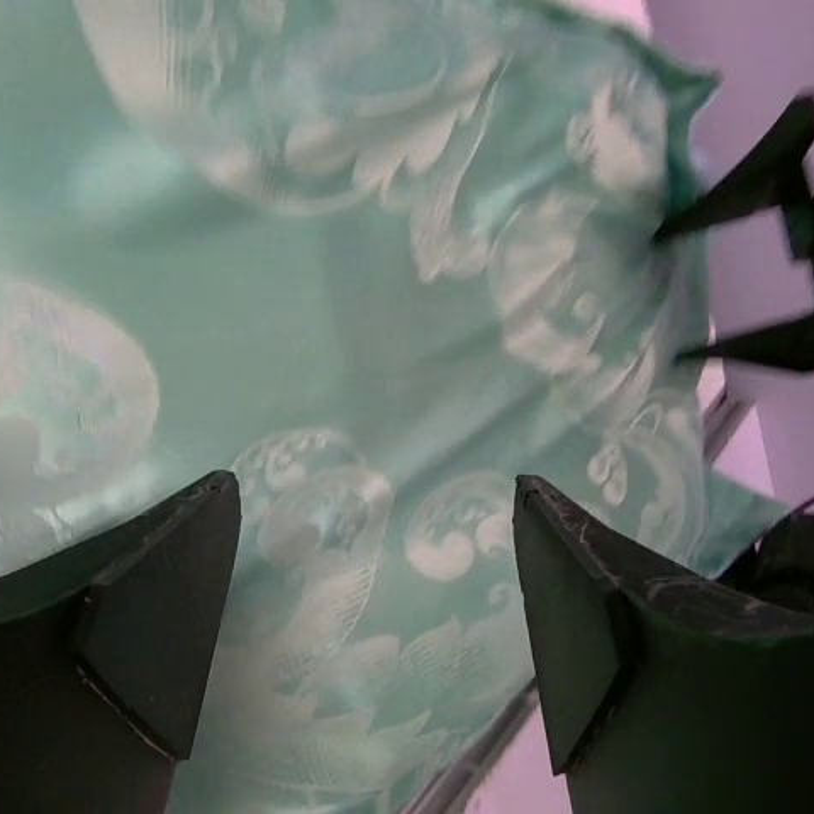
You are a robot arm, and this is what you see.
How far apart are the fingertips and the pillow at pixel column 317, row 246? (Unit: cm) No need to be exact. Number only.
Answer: 10
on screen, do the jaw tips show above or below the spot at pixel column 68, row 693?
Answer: above
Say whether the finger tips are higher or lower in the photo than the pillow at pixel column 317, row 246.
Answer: lower
